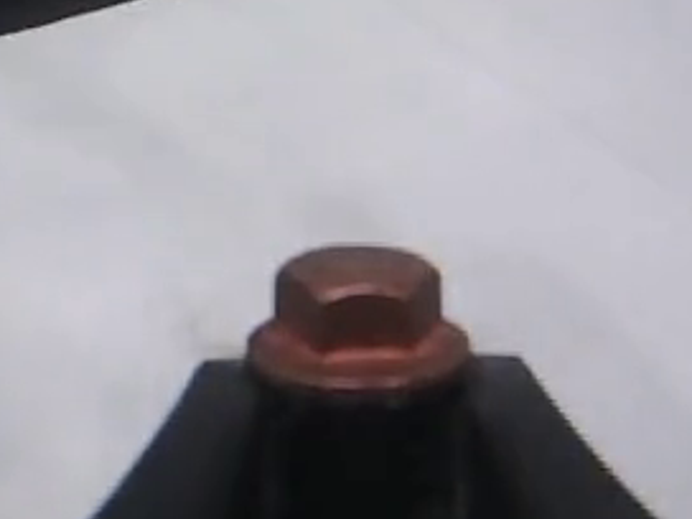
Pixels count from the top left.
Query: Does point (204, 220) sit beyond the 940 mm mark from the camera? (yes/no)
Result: No.
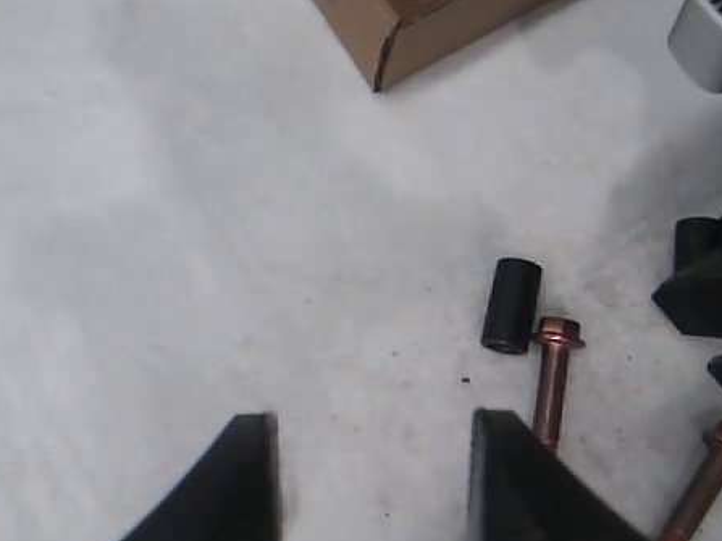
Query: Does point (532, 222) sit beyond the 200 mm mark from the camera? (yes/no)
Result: Yes.
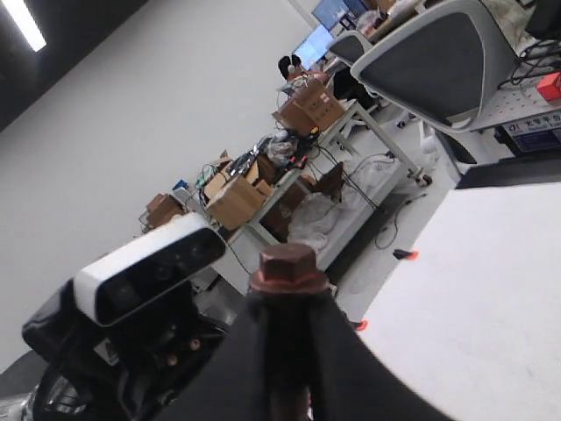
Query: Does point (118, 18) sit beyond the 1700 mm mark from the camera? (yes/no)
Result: Yes.
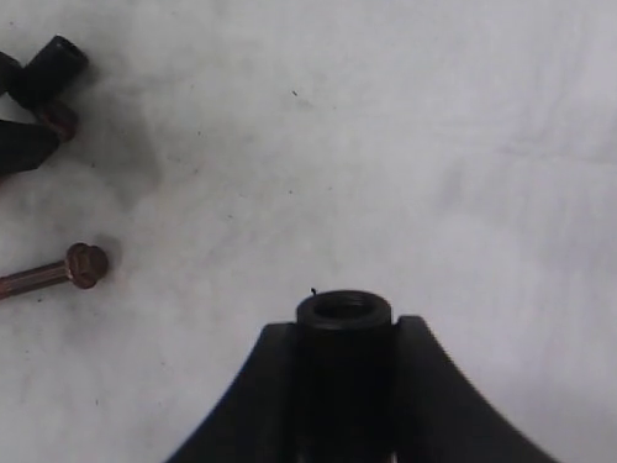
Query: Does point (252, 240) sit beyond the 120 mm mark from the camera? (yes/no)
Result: Yes.
